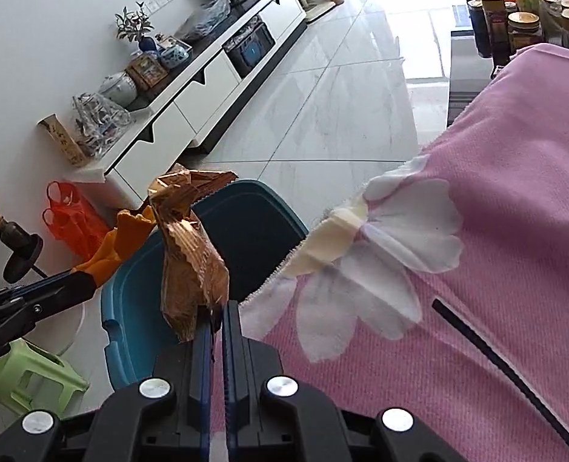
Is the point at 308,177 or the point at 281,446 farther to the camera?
the point at 308,177

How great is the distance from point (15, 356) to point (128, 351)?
0.997 meters

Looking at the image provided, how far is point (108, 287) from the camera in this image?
340mm

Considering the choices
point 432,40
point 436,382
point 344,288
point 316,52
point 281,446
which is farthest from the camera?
point 316,52

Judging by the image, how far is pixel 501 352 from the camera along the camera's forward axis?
0.131 m

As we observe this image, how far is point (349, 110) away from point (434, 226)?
5.229 ft

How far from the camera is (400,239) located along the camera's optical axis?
0.184m

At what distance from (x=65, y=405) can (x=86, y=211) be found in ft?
2.820

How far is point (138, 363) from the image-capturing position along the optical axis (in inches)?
11.71

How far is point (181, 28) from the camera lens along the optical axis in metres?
2.082

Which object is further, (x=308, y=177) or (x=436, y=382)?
(x=308, y=177)

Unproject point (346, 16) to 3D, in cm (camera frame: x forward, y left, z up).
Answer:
(246.7, -53.9, 159.8)

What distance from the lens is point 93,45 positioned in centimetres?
164.3

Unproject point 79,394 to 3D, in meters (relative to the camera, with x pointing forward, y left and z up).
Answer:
(1.188, 0.767, -0.652)

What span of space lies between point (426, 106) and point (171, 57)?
129.1cm

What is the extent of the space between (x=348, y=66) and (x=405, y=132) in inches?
29.70

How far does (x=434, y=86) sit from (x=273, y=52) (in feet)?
3.747

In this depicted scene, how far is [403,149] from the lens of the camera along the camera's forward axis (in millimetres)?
1359

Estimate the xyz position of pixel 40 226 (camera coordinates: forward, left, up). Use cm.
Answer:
(153.4, 117.5, 1.7)

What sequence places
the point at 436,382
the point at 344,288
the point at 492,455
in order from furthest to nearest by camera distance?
the point at 344,288
the point at 436,382
the point at 492,455

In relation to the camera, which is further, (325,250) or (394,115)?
(394,115)

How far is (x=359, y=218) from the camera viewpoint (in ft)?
0.666

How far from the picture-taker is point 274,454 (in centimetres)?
6.8
